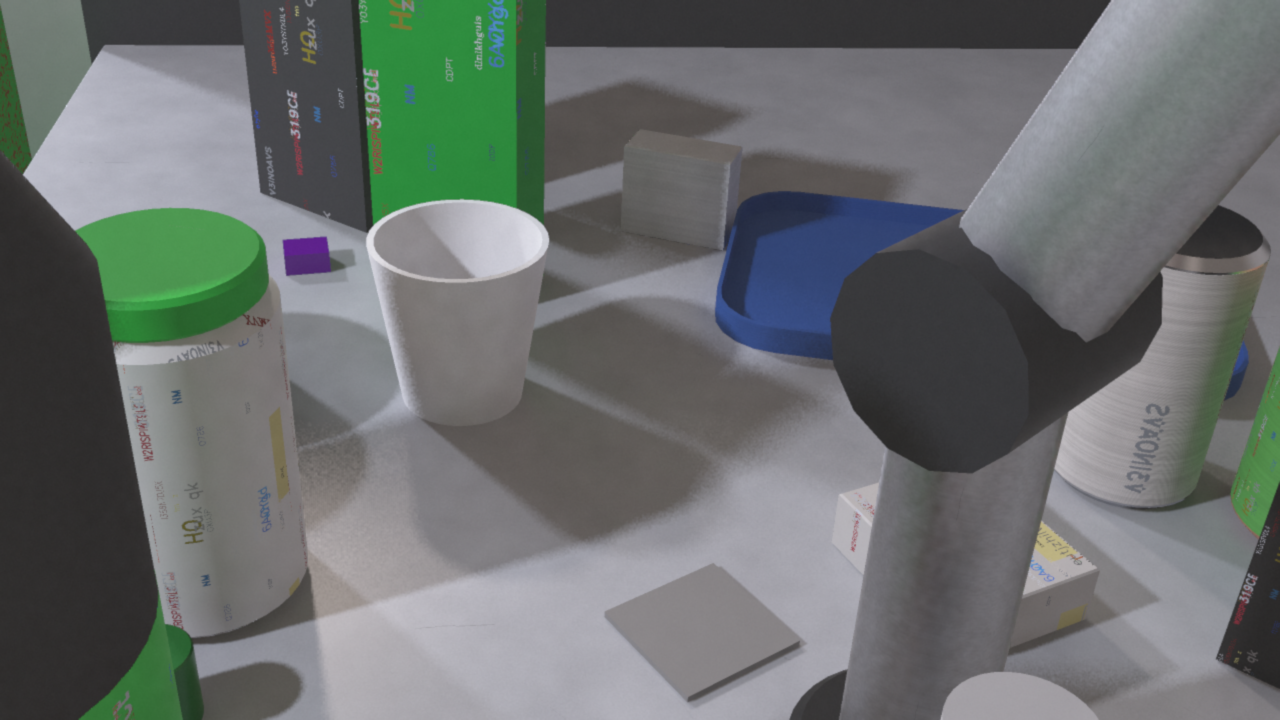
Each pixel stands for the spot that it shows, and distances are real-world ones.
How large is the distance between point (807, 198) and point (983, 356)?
513 mm

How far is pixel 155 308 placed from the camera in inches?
16.97

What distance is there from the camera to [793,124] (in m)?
0.951

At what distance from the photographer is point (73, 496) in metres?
0.251

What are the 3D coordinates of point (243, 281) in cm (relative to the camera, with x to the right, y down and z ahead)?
(-12.8, -2.5, 44.8)

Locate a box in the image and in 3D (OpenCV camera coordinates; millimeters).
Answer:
(680, 189), at (23, -95, 774)

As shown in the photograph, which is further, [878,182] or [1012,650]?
[878,182]

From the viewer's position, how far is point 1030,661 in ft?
1.690

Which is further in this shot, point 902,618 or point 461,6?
point 461,6

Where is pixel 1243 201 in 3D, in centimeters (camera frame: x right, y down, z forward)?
(38.2, -10.0, 87.5)

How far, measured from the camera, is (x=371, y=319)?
705 mm

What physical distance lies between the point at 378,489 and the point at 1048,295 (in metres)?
0.346

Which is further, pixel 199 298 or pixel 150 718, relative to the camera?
pixel 199 298

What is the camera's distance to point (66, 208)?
795mm

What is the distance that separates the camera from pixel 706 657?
0.505 metres

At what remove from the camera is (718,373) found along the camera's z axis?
2.216 ft

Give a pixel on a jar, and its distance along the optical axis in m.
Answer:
[205, 411], 0.453 m

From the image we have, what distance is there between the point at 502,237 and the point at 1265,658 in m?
0.363

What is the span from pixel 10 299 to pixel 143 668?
9.2 centimetres
